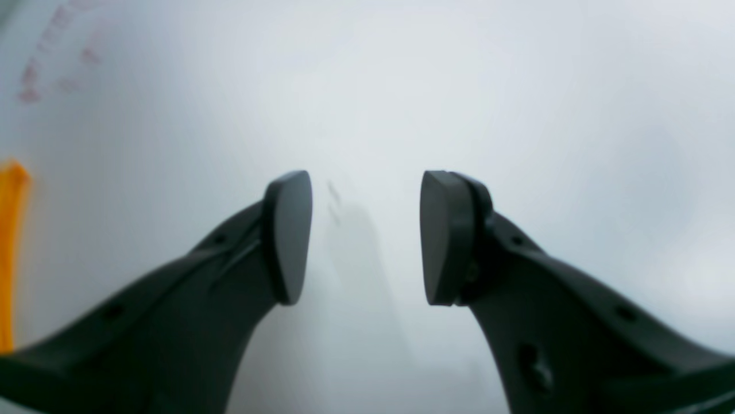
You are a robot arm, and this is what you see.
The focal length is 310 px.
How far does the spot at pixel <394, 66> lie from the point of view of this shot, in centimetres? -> That's 22.6 centimetres.
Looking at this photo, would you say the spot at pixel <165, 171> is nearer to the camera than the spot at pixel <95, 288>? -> no
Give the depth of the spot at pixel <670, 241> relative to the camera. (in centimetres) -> The depth is 15.3 centimetres.
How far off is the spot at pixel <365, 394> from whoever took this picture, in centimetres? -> About 15.0 centimetres.
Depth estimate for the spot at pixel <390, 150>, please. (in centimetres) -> About 19.9 centimetres.
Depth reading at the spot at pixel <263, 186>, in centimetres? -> Close to 20.0 centimetres.
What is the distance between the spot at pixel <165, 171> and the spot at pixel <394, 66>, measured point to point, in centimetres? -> Straight line: 17.7 centimetres.
